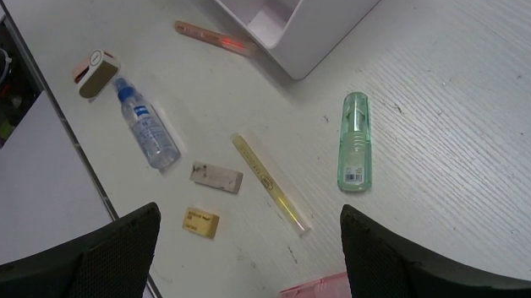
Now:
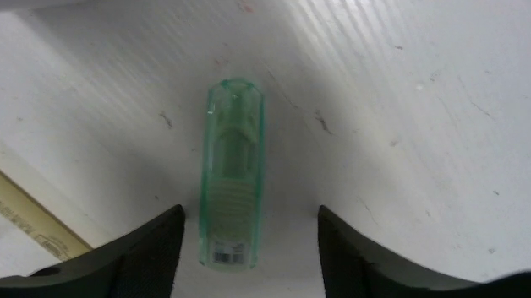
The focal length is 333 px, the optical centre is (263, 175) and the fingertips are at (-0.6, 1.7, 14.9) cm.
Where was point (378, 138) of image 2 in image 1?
[429, 111]
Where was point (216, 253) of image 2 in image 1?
[346, 175]
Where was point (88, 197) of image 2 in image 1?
[286, 162]
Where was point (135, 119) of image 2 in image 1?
[313, 121]
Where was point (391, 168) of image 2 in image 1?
[442, 126]
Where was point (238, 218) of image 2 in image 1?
[358, 152]
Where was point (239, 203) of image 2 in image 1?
[358, 145]
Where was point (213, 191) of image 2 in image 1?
[345, 139]
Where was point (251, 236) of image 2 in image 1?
[365, 164]
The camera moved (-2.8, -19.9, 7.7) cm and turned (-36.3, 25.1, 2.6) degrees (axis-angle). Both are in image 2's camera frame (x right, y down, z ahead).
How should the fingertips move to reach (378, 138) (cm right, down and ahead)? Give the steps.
Match in image 1: (429, 111)
Lens distortion: small
Corrected for the turn = (429, 111) rotated by (36.3, -25.1, -2.6) degrees = (288, -161)
Parallax in y = -161 − 138 = -299 px
Pixels from centre = -161 − 175 = -336 px
Depth = (focal length × move down − pixels from centre × move ahead) ÷ parallax = (333 × (-19.9) − (-336) × 7.7) ÷ (-299) = (-6626.7 − (-2587.2)) ÷ (-299) = -4039.5 ÷ (-299) = 13.5 cm
Right of the camera = (x − centre x) × depth ÷ focal length = (378 − 263) × 13.5 ÷ 333 = 4.7 cm
Down from the camera = (y − centre y) × depth ÷ focal length = (138 − 175) × 13.5 ÷ 333 = -1.5 cm
Offset = (right, down, depth) − fingertips = (4.7, -1.5, 13.5) − (-0.6, 1.7, 14.9) = (5.3, -3.2, -1.4) cm
Between the fingers? no
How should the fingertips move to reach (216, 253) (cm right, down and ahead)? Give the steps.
Match in image 1: (346, 175)
Lens distortion: small
Corrected for the turn = (346, 175) rotated by (36.3, -25.1, -2.6) degrees = (188, -73)
Parallax in y = -73 − 253 = -326 px
Pixels from centre = -73 − 175 = -248 px
Depth = (focal length × move down − pixels from centre × move ahead) ÷ parallax = (333 × (-19.9) − (-248) × 7.7) ÷ (-326) = (-6626.7 − (-1909.6)) ÷ (-326) = -4717.1 ÷ (-326) = 14.5 cm
Right of the camera = (x − centre x) × depth ÷ focal length = (216 − 263) × 14.5 ÷ 333 = -2.0 cm
Down from the camera = (y − centre y) × depth ÷ focal length = (253 − 175) × 14.5 ÷ 333 = 3.4 cm
Offset = (right, down, depth) − fingertips = (-2.0, 3.4, 14.5) − (-0.6, 1.7, 14.9) = (-1.4, 1.7, -0.4) cm
Between the fingers? yes
